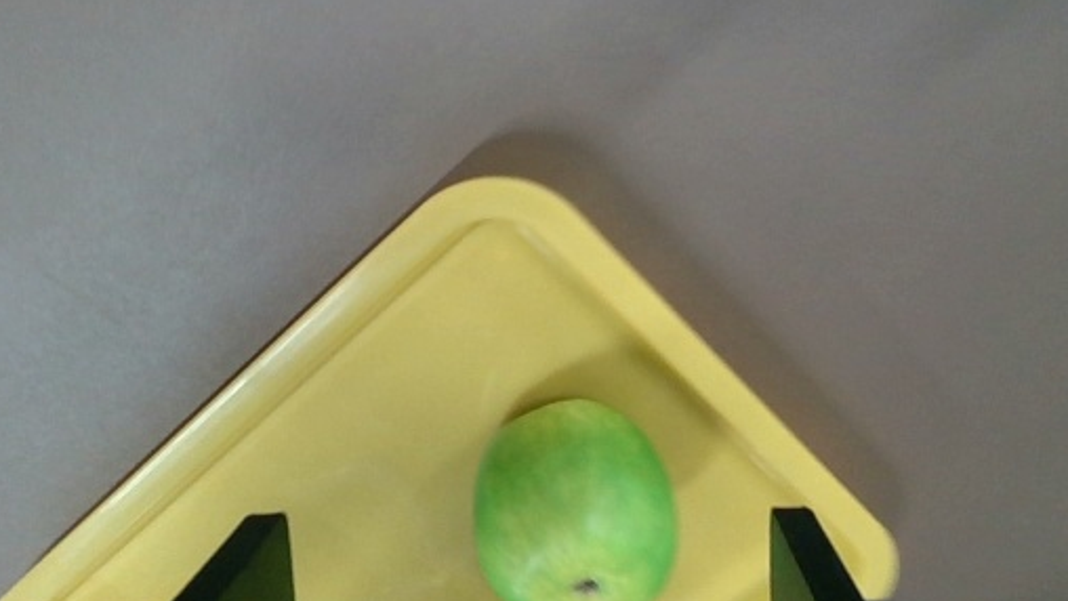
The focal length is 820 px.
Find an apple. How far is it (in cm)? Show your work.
Pixel: (572, 499)
Opposite edges: (476, 516), (675, 516)
Apparent size = 675 - 476 = 199 px
Physical size ≈ 7.3 cm
Depth = focal length * physical size / apparent size = 820 * 7.3 / 199 = 30.1 cm
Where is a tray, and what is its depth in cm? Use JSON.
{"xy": [493, 305], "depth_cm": 32.3}
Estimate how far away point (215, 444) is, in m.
0.312
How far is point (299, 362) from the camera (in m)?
0.296
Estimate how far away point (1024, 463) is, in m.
0.372
